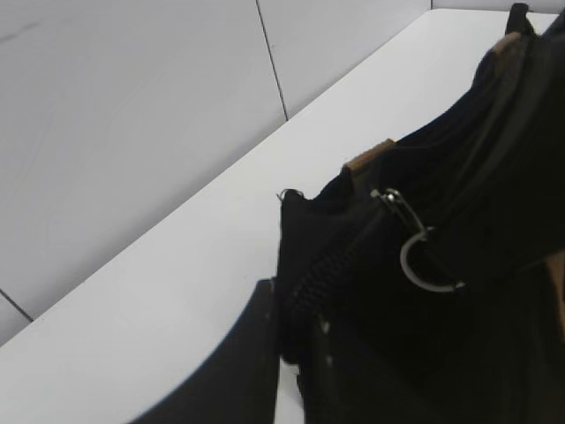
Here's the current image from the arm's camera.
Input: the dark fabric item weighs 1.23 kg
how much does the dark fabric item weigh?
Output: 1.23 kg
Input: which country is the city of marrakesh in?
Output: marrakesh is in morocco.
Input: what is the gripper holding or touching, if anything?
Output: no gripper can be clearly made out, so i can't tell if it's holding anything.
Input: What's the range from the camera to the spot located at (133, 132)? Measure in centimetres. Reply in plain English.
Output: Measured from the camera, the spot located at (133, 132) is 46.7 centimeters away.
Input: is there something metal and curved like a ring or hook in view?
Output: yes, there is
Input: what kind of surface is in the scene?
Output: it's a plain, smooth white surface with light grey panels along one side.
